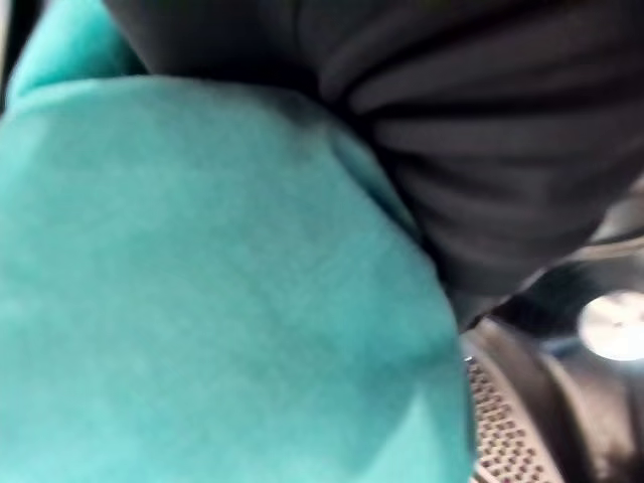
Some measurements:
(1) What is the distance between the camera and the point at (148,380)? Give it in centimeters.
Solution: 6.8 centimeters.
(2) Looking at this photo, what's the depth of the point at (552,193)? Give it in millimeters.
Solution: Looks like 73 millimeters.
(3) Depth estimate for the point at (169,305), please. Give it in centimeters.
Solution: Its depth is about 7.1 centimeters.
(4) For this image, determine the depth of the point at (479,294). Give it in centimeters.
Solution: Looks like 10.1 centimeters.
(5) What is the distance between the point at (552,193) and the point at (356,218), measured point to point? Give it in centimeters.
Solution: Estimated: 4.6 centimeters.
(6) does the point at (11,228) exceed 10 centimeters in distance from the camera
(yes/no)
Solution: no
